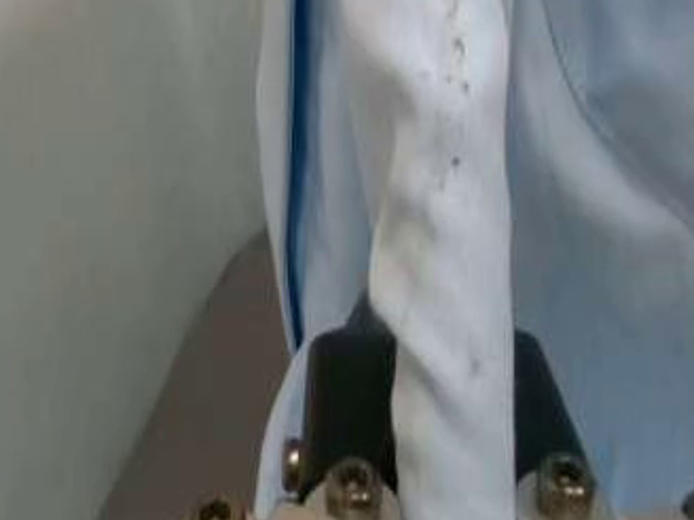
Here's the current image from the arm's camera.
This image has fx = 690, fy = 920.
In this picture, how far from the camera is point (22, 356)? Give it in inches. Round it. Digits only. 24
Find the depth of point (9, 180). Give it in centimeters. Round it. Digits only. 58
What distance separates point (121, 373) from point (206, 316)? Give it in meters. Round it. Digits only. 0.14
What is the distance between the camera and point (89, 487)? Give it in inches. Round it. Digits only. 27
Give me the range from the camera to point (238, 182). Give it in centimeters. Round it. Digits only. 89
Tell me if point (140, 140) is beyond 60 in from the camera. nope
